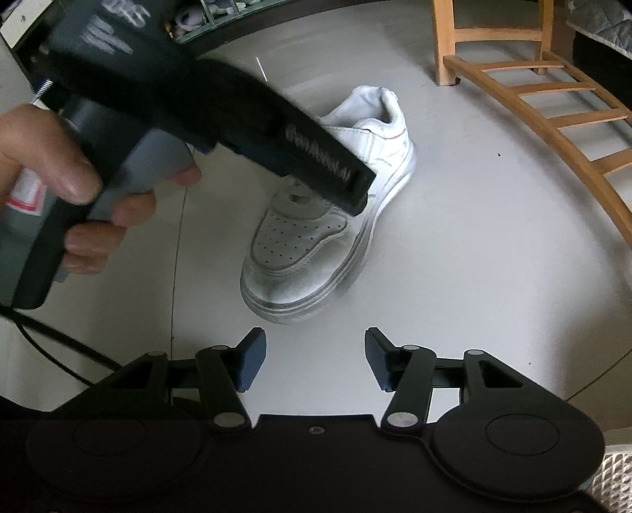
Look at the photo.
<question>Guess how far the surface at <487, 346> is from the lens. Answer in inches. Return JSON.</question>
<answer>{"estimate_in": 6.8}</answer>
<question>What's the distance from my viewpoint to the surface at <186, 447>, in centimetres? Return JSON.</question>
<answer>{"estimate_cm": 4.5}</answer>
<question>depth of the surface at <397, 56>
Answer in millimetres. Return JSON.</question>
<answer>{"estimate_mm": 442}</answer>
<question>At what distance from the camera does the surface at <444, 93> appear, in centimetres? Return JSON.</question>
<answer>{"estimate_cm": 34.3}</answer>
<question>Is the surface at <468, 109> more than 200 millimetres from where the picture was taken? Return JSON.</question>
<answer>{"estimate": true}</answer>
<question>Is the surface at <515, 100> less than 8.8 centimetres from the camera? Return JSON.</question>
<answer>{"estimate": false}</answer>
